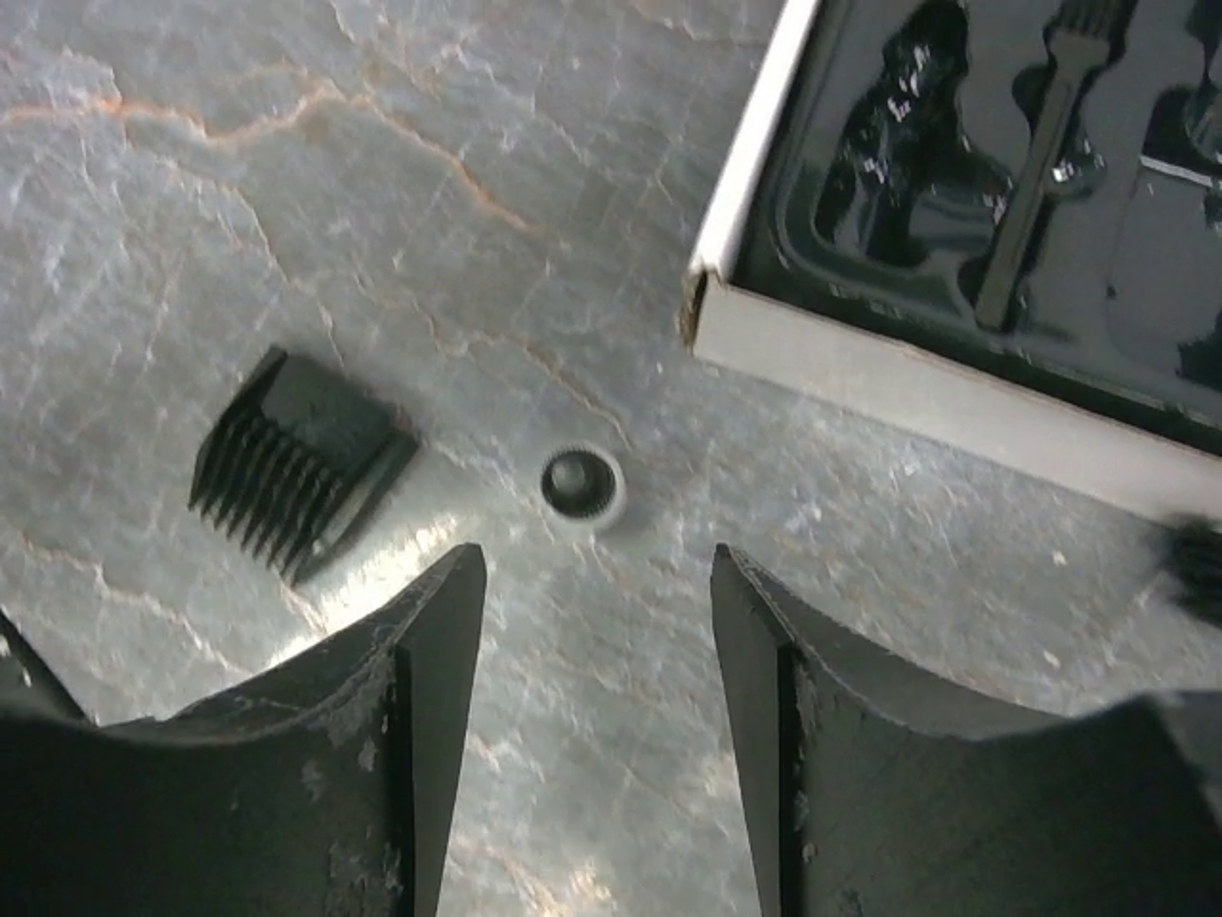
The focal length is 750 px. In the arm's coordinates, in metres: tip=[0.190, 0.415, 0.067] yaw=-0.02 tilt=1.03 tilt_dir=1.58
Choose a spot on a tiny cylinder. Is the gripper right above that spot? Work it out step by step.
Tiny cylinder: pixel (581, 484)
Where the gripper would land: (611, 569)
Error right in the image ~ -0.004 m
Error up in the image ~ 0.018 m
Image right, in the arm's axes = (cos(yaw), sin(yaw)) = (cos(-0.02), sin(-0.02)) = (1.000, -0.020)
Image up, in the arm's axes = (-sin(yaw), cos(yaw)) = (0.020, 1.000)
Move = error right * image right + error up * image up = -0.004 * (1.000, -0.020) + 0.018 * (0.020, 1.000) = (-0.004, 0.018) m
Goal = tip + move = (0.190, 0.415) + (-0.004, 0.018) = (0.186, 0.433) m
Distance to move = sqrt((-0.004)**2 + 0.018**2) = 0.018 m
Lined up (within 0.02 m)? 0.018 < 0.02, so yes
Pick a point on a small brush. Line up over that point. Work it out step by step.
Small brush: pixel (1041, 172)
Where the gripper would land: (611, 569)
Error right in the image ~ 0.093 m
Error up in the image ~ 0.080 m
Image right, in the arm's axes = (cos(yaw), sin(yaw)) = (cos(-0.02), sin(-0.02)) = (1.000, -0.020)
Image up, in the arm's axes = (-sin(yaw), cos(yaw)) = (0.020, 1.000)
Move = error right * image right + error up * image up = 0.093 * (1.000, -0.020) + 0.080 * (0.020, 1.000) = (0.095, 0.078) m
Goal = tip + move = (0.190, 0.415) + (0.095, 0.078) = (0.285, 0.493) m
Distance to move = sqrt(0.095**2 + 0.078**2) = 0.123 m
Lined up before the move (within 0.02 m)? 0.123 >= 0.02, so no
